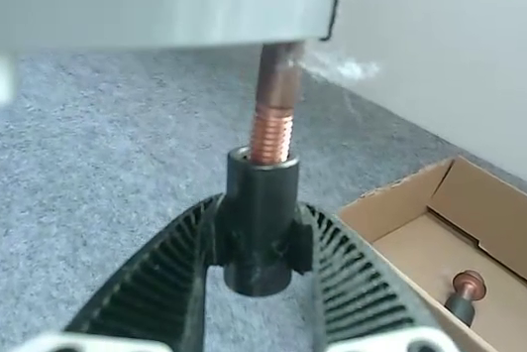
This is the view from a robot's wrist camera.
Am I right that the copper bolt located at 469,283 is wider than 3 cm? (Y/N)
N
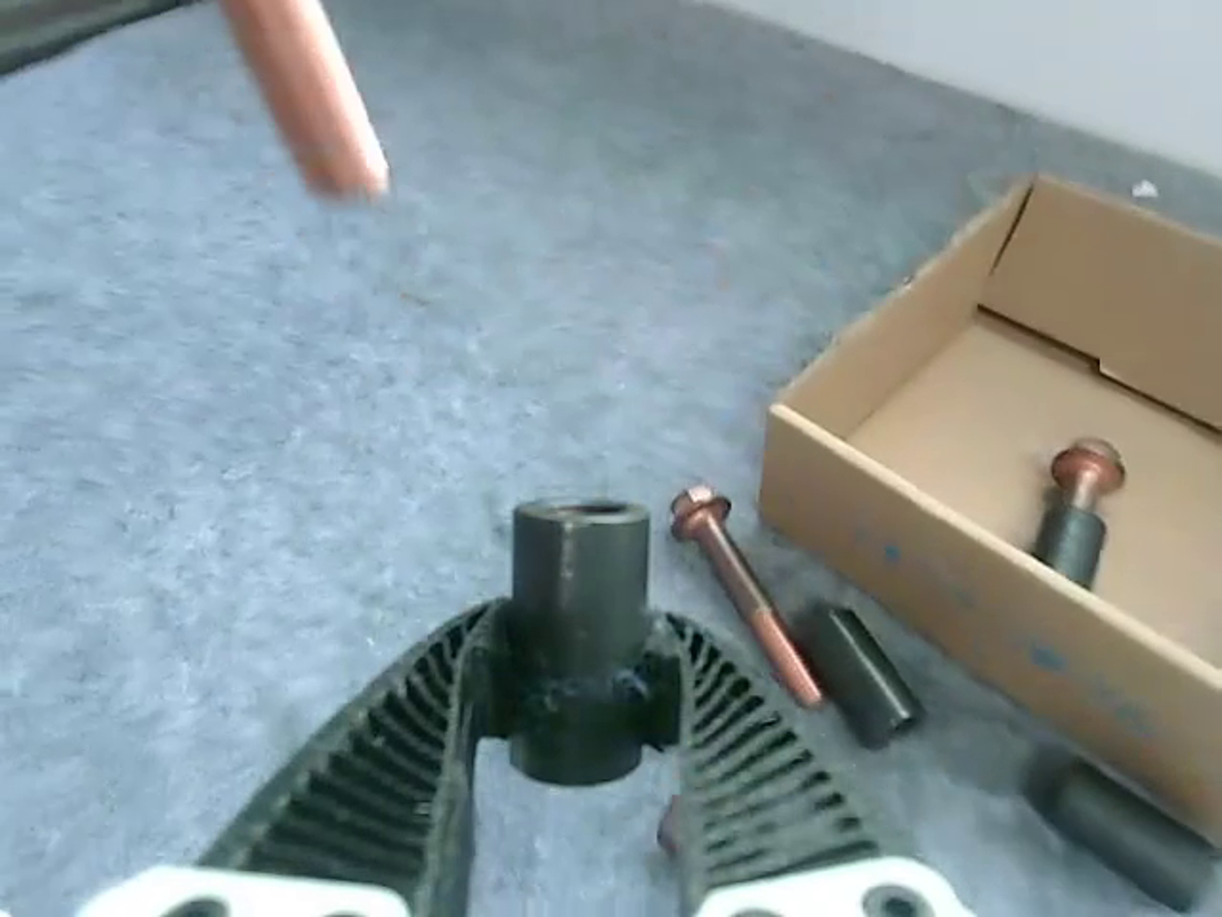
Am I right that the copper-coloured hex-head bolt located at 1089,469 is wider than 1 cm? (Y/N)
Y
